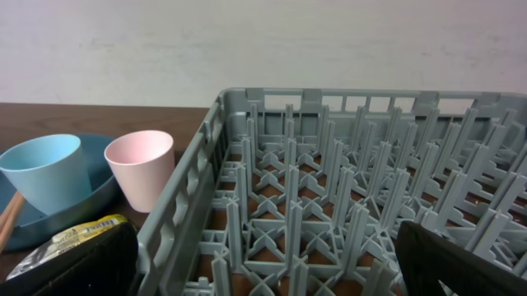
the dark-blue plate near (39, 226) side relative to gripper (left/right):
left
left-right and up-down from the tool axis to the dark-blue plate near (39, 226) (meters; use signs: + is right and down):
[-0.22, 0.11]
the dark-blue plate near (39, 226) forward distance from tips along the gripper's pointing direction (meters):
0.13
